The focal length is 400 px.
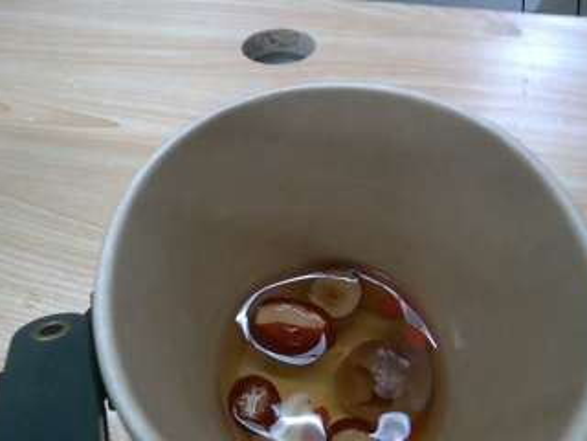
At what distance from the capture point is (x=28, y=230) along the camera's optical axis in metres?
0.17

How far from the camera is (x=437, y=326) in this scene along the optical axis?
0.352 feet

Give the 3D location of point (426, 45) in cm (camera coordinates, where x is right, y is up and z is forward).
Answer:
(8.9, 11.7, 26.7)

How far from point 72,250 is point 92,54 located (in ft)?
0.56

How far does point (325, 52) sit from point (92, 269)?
0.20 meters

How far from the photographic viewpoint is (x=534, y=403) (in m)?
0.07

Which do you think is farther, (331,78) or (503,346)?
(331,78)

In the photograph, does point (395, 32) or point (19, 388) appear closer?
point (19, 388)

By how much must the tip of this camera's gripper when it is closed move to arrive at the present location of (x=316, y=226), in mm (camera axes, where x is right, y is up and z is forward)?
(1, 5, 10)

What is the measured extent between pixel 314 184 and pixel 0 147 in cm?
18.8

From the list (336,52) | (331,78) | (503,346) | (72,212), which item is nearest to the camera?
(503,346)

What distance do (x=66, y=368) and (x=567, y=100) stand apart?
265 mm

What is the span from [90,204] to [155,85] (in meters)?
0.10

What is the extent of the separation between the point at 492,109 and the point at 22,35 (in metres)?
0.32

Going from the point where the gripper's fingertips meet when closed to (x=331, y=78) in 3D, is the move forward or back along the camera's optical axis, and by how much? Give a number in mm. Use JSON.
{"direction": "forward", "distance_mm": 129}

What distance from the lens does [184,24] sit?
291 mm

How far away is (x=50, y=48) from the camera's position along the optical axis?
27.2cm

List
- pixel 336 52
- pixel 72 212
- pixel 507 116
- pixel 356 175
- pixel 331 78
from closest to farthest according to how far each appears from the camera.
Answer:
pixel 356 175
pixel 72 212
pixel 507 116
pixel 331 78
pixel 336 52

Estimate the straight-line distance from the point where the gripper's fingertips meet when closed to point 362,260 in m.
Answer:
0.03

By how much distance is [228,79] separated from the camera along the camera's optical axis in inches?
9.54

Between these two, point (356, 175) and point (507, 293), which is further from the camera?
point (356, 175)

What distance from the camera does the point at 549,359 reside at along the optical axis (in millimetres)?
67

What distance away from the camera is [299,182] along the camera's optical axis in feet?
0.35

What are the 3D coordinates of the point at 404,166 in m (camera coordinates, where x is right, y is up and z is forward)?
(0.026, 0.013, 0.095)

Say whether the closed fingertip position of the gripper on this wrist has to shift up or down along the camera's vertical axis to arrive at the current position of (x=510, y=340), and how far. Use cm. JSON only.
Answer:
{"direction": "down", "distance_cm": 1.7}

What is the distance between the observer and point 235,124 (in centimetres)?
8.8

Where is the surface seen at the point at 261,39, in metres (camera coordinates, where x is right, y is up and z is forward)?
(-0.022, 0.126, 0.276)
